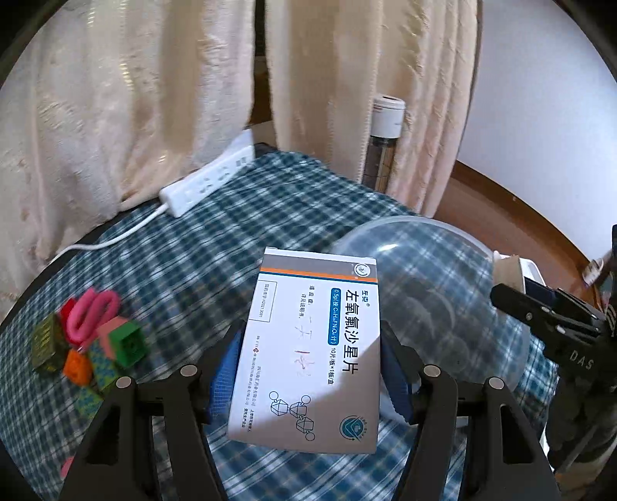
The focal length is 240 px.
<question>Let me check the distance from point (x=301, y=84) to the white power strip at (x=208, y=181).
A: 11.7 inches B: 5.7 inches</question>
<answer>A</answer>
<question>Let me check the distance from the blue-and-white plaid tablecloth at (x=185, y=269) to the flat white cardboard medicine box at (x=308, y=346).
A: 5.3 inches B: 8.3 inches</question>
<answer>B</answer>
<question>Let me check the distance from point (x=351, y=385) to point (x=313, y=298).
A: 1.2 inches B: 1.8 inches C: 0.8 inches</question>
<answer>B</answer>
<question>Let me check the distance from point (x=456, y=373) to point (x=442, y=292).
A: 2.1 inches B: 3.6 inches</question>
<answer>B</answer>
<question>Let me check the distance from point (x=298, y=155) to point (x=460, y=308).
A: 14.5 inches B: 22.8 inches</question>
<answer>A</answer>
<question>how about the flat white cardboard medicine box at (x=308, y=346), is it farther than 3 inches from the camera
A: No B: Yes</question>
<answer>B</answer>
